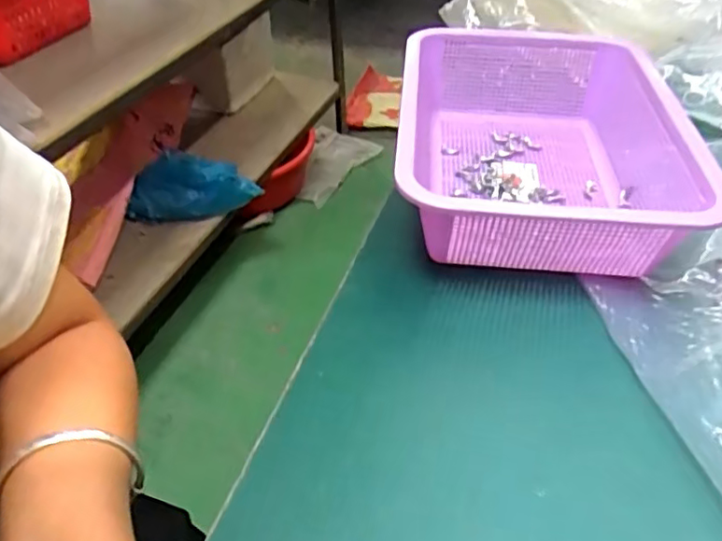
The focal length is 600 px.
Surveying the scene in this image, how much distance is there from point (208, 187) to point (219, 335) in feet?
1.10

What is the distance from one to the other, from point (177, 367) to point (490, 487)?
42.49 inches

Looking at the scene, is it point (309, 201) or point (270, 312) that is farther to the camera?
point (309, 201)

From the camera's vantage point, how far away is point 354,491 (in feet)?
1.05

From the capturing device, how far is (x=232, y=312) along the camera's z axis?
4.626ft

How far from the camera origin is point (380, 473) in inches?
12.97

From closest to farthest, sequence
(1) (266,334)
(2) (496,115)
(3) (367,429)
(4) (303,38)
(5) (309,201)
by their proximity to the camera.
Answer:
(3) (367,429)
(2) (496,115)
(1) (266,334)
(5) (309,201)
(4) (303,38)

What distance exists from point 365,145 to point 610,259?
146.3 cm

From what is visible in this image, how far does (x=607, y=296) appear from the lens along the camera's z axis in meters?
0.43

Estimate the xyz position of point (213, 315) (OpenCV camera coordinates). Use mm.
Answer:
(-348, 107, 1404)

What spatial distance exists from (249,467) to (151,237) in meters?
1.07

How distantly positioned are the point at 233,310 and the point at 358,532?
115.3 centimetres

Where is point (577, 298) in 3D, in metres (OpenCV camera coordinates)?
(0.155, 0.020, 0.427)

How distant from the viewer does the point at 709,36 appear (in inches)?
25.22

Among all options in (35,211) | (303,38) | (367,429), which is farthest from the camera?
(303,38)

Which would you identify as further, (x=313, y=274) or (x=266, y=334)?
(x=313, y=274)

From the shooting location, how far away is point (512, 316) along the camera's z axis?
422mm

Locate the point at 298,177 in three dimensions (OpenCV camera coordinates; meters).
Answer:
(-0.169, -0.251, 1.611)

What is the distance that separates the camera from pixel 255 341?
132.9 cm

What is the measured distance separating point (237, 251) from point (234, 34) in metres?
0.55

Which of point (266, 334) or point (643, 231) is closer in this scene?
point (643, 231)

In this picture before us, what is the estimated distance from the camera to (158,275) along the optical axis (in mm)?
1304

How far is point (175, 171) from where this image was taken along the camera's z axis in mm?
1291
